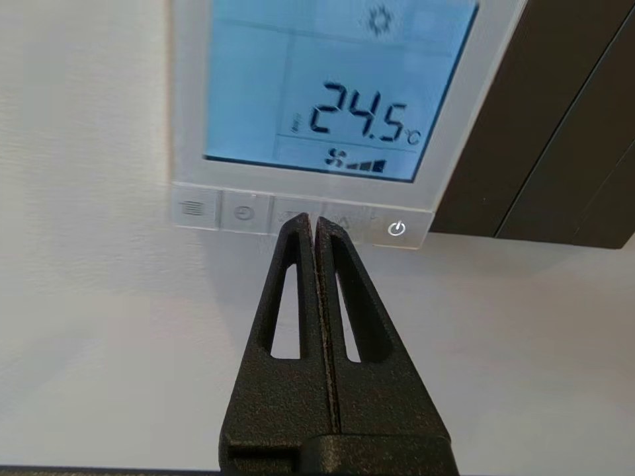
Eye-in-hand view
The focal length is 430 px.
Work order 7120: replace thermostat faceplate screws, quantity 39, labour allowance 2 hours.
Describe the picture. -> A black two-fingered gripper points at a wall-mounted thermostat whose lit screen reads 24.5 °C, with a dark panel to its right.
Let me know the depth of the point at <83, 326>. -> 17.5cm
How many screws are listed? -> The work order lists 39 screws.
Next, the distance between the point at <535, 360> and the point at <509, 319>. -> 3.7cm
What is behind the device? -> A pale, whitish wall
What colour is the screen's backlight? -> The backlight is light blue.
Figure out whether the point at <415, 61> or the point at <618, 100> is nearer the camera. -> The point at <415, 61>
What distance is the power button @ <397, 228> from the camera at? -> 14.1cm
